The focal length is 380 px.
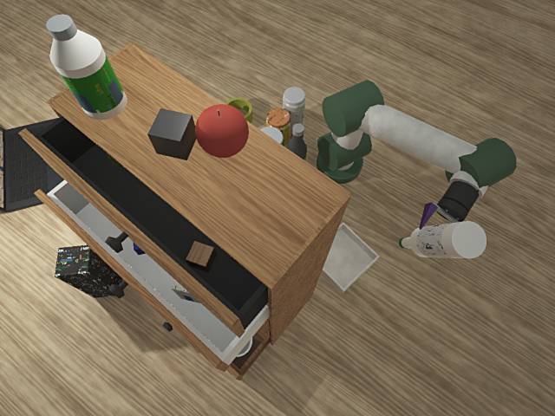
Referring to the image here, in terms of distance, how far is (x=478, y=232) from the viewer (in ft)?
2.57

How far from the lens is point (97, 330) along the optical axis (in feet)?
3.27

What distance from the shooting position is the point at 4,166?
1196 mm

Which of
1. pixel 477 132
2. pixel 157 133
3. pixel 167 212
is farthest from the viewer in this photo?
pixel 477 132

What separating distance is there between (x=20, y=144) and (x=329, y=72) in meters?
1.07

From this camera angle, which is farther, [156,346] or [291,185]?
[156,346]

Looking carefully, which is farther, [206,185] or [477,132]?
[477,132]

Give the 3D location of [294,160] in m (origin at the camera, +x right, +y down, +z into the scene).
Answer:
(0.024, -0.066, 0.537)

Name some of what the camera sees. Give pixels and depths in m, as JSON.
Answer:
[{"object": "cube", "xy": [173, 133], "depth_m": 0.500}, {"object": "block", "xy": [201, 256], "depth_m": 0.559}, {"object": "bottle", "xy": [85, 69], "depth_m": 0.484}]

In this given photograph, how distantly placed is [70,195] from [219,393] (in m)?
0.58

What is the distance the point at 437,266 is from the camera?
1.08 metres

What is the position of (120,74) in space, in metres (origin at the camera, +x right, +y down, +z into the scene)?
(-0.247, -0.212, 0.605)

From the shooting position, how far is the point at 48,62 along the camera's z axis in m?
1.41

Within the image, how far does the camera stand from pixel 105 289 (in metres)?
0.97

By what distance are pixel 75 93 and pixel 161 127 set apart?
13.2cm

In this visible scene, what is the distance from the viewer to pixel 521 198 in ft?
3.87

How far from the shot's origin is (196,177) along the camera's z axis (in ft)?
1.72

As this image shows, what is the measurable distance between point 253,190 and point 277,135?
611 mm
